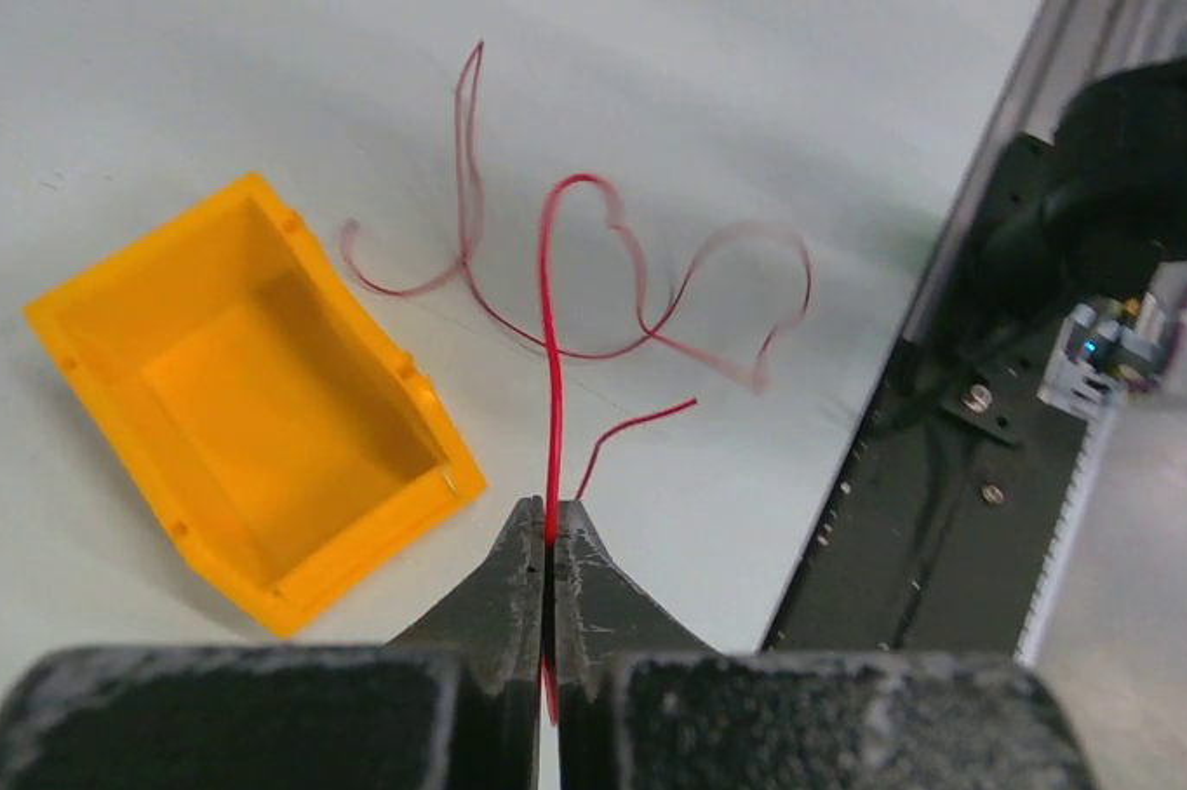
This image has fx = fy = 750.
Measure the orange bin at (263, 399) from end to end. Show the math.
True span: about 18.1 cm
Endpoints: (150, 233), (373, 570)
Apparent span = sqrt((373 - 150)^2 + (570 - 233)^2) = 404 px
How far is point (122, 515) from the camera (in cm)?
37.6
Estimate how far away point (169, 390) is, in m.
0.391
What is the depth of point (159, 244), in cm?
33.2
